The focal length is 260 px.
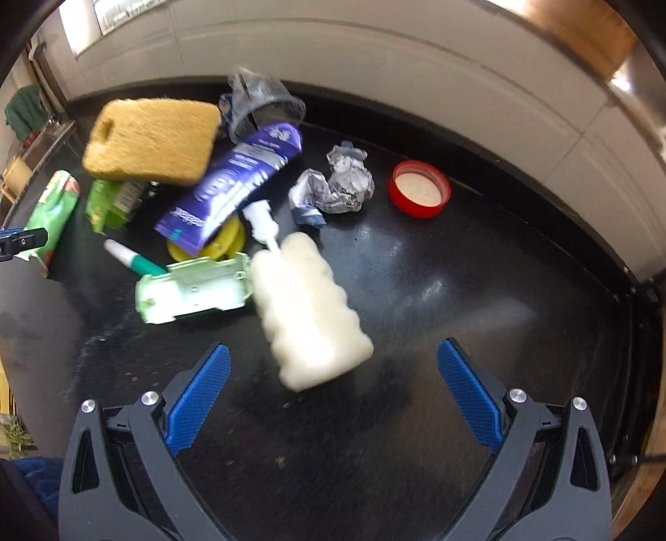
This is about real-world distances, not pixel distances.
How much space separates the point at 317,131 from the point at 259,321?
7.51 inches

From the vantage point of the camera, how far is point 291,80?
204 mm

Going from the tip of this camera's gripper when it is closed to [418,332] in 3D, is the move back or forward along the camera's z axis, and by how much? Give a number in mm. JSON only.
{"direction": "forward", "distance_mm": 34}

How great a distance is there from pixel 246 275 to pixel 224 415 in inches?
3.65

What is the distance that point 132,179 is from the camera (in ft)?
0.421

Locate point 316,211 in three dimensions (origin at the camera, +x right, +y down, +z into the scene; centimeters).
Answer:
(-1.2, -4.1, 16.7)

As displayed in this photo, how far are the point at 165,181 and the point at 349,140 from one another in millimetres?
172

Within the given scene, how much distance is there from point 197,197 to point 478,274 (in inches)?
8.71

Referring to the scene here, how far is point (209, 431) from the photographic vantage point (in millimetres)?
129

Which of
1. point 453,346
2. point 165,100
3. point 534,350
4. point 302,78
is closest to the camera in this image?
point 453,346

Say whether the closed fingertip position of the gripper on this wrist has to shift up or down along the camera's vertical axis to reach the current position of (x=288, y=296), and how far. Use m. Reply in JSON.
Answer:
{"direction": "up", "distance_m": 0.023}

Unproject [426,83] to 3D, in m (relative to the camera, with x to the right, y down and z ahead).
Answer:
(0.076, -0.157, 0.159)

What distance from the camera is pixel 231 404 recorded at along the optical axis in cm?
13.8

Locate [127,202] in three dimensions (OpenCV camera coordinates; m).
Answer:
(-0.166, -0.055, 0.147)

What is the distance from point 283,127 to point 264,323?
167 mm

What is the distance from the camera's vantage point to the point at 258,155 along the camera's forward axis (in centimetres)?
17.9

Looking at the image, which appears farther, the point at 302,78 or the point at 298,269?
the point at 302,78

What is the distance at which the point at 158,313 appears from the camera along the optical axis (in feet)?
0.429

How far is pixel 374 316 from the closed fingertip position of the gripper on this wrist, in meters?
0.045

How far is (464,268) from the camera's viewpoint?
18.4cm

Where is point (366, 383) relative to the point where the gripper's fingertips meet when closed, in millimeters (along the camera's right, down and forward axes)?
(18, 34, 20)

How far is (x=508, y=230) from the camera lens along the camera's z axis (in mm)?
203

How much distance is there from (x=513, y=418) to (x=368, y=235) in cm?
15.5

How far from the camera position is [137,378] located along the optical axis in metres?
0.135

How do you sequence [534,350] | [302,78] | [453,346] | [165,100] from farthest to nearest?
[302,78] > [534,350] > [165,100] > [453,346]

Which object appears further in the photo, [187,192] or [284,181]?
[284,181]

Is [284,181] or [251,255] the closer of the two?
[251,255]
